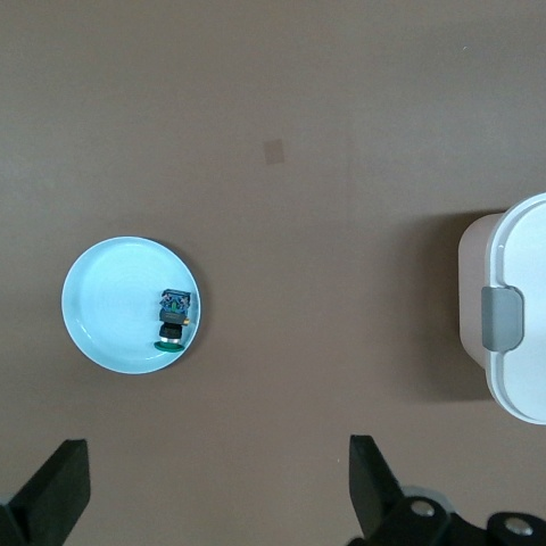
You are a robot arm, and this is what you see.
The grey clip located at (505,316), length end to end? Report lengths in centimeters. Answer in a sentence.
I'd put the grey clip located at (505,316) at 6.5 cm.
